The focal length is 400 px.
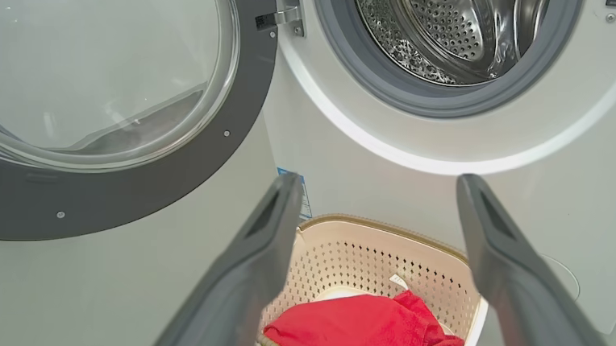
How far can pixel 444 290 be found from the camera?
1.699ft

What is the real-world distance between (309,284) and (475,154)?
12.08 inches

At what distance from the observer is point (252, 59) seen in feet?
1.628

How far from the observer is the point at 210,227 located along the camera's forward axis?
0.815 metres

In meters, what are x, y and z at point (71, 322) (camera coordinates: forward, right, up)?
(0.671, -0.363, -0.231)

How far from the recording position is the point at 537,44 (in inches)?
14.09

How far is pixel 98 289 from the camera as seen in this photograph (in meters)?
0.723

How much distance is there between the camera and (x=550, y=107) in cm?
38.5

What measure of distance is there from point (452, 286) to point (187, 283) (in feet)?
1.423

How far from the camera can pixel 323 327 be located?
486 mm

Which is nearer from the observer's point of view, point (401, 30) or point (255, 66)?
point (255, 66)

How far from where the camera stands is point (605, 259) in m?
0.420

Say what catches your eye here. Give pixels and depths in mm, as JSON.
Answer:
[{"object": "cream basket", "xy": [347, 253], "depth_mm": 597}, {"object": "red clothes", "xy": [364, 343], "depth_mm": 459}]

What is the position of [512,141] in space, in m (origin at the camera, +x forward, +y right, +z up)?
(0.431, 0.236, 0.036)

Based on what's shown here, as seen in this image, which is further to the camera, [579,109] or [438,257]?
[438,257]

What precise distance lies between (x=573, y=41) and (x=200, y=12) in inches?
15.00

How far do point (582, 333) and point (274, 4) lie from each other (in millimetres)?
499

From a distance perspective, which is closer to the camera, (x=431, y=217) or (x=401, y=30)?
(x=431, y=217)
